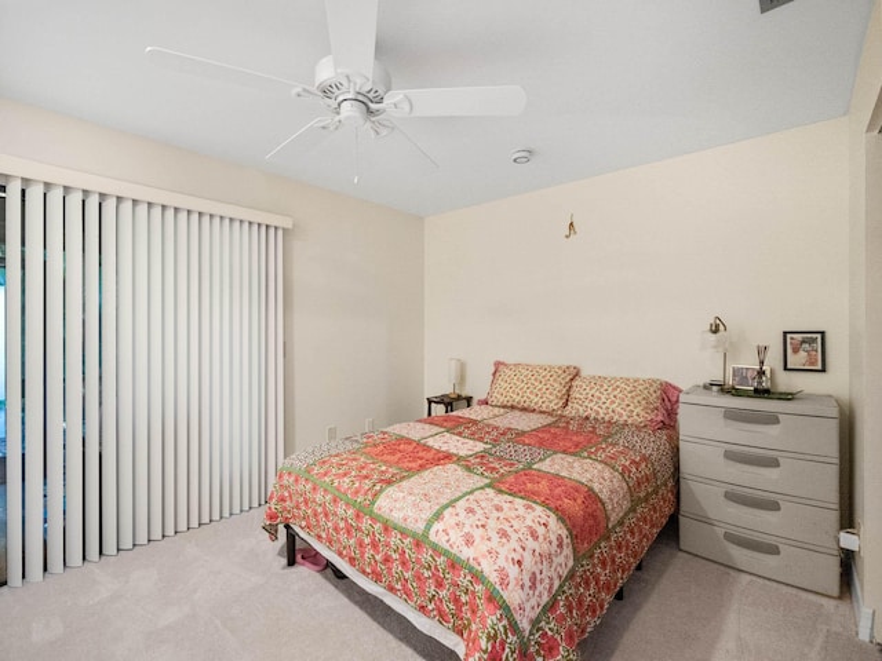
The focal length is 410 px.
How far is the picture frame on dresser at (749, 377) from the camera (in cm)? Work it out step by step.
Edges: (729, 376), (771, 378)
Actual size ≈ 25.2 cm
Apparent size = √((771 − 729)² + (378 − 376)²) = 42 px
Distance = focal length × actual size ÷ apparent size = 410 × 25.2 ÷ 42 = 246.0 cm
